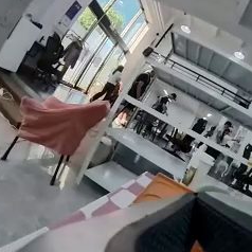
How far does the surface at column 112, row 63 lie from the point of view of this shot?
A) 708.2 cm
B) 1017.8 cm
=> A
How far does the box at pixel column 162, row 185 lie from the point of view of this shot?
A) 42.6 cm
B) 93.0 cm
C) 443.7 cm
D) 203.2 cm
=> A
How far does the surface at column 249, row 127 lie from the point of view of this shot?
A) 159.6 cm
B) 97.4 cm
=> A
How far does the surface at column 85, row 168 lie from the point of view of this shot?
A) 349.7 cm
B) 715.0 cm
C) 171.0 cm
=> C
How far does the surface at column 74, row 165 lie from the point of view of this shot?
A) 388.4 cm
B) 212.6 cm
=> B
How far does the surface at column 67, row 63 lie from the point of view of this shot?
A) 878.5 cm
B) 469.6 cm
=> B
